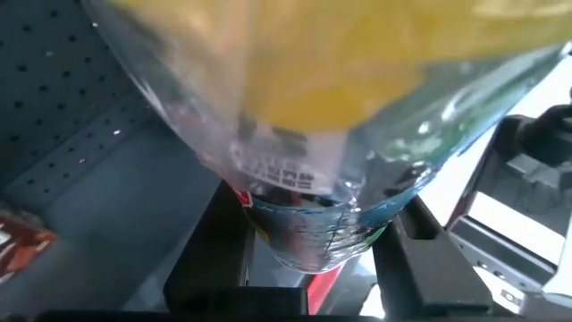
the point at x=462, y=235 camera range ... 40.8 centimetres
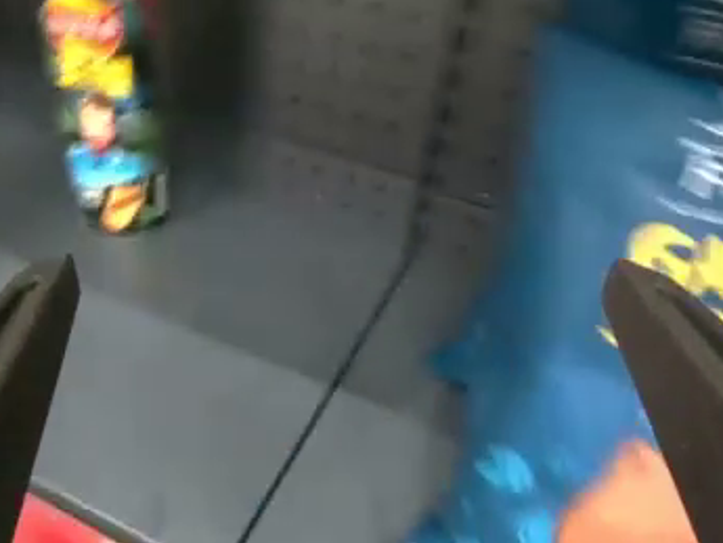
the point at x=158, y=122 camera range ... 44.1 centimetres
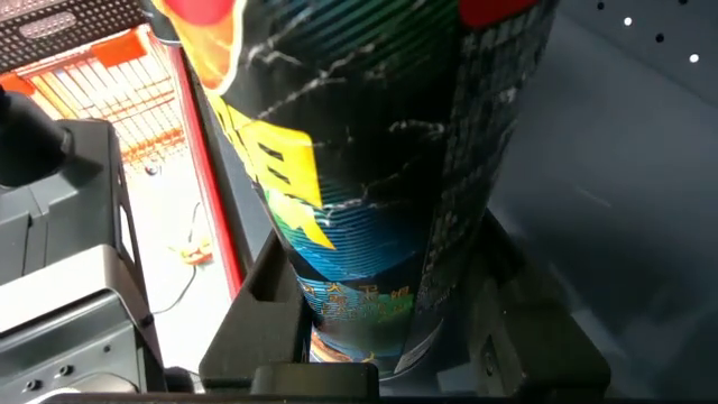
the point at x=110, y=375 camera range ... 29.6 centimetres
